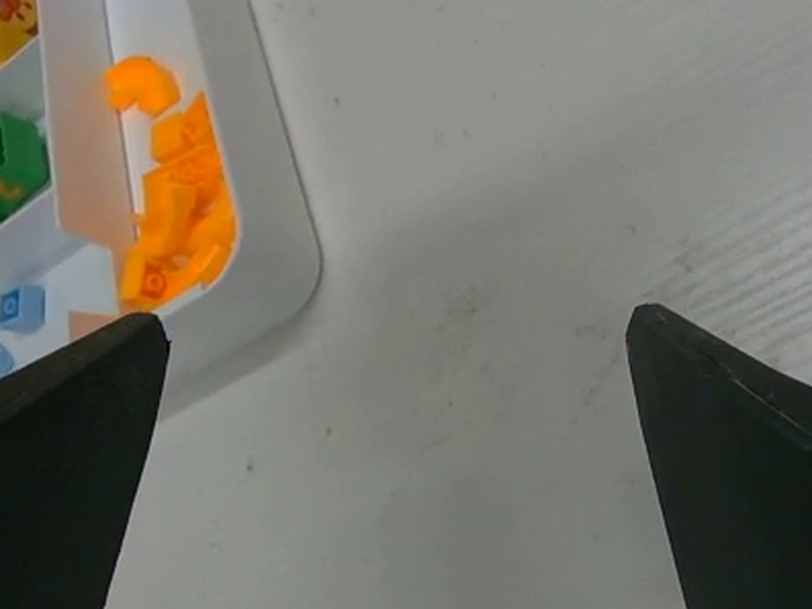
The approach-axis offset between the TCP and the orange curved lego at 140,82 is 181 mm.
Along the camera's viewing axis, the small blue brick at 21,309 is 325 mm out.
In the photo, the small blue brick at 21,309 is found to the left of the gripper.
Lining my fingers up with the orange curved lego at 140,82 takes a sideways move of 112 mm left.
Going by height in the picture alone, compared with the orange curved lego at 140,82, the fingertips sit lower.
